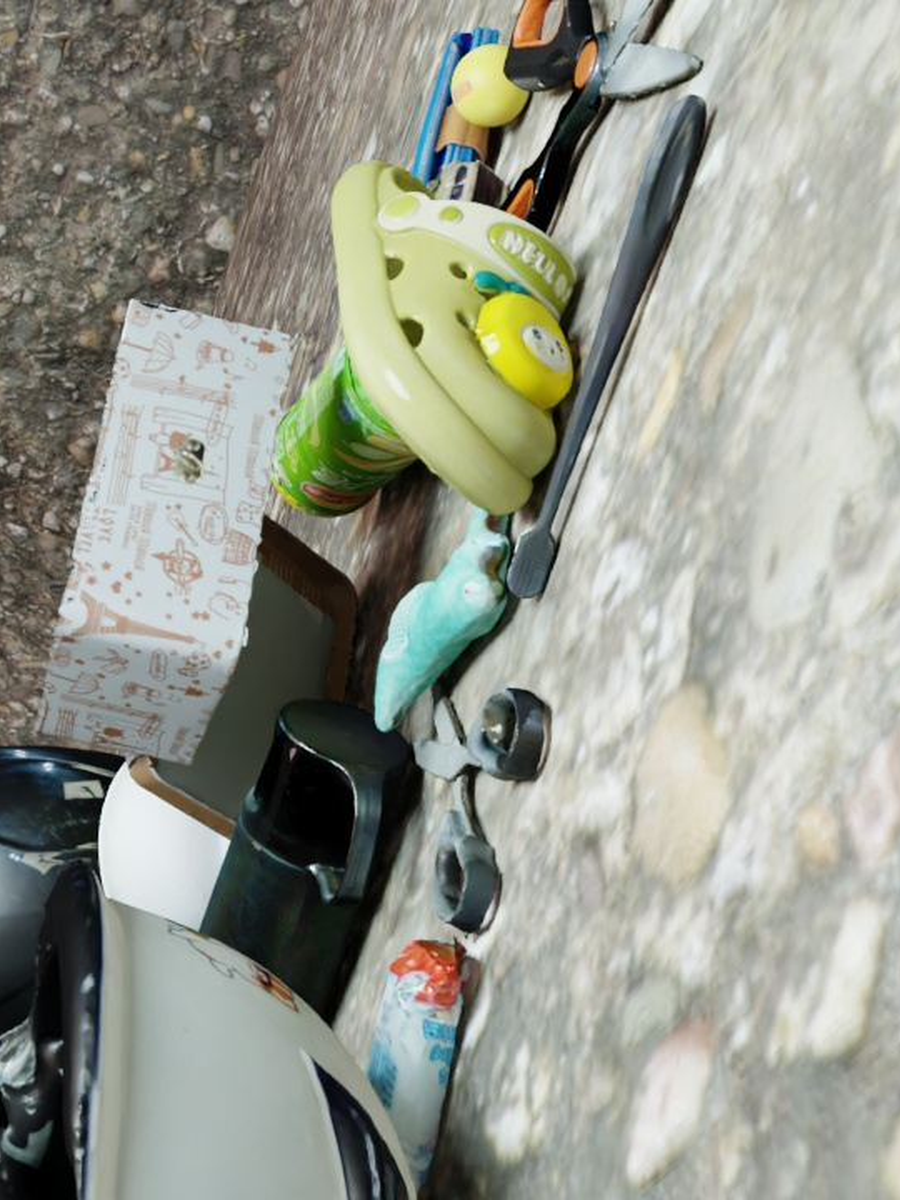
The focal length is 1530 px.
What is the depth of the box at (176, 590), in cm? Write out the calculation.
Edges: (274, 331), (172, 788)
Real size parallel to the image plane ≈ 22.8 cm
Apparent size = √((274 - 172)² + (788 - 331)²) = 468 px
Distance from the camera = focal length · real size / apparent size = 1530 · 22.8 / 468 = 74.5 cm
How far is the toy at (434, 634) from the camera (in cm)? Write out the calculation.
Edges: (510, 540), (373, 704)
Real size parallel to the image plane ≈ 8.7 cm
Apparent size = √((510 - 373)² + (704 - 540)²) = 214 px
Distance from the camera = focal length · real size / apparent size = 1530 · 8.7 / 214 = 62.2 cm
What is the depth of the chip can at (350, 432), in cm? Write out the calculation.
Edges: (297, 399), (367, 503)
Real size parallel to the image plane ≈ 6.5 cm
Apparent size = √((367 - 297)² + (503 - 399)²) = 125 px
Distance from the camera = focal length · real size / apparent size = 1530 · 6.5 / 125 = 79.6 cm
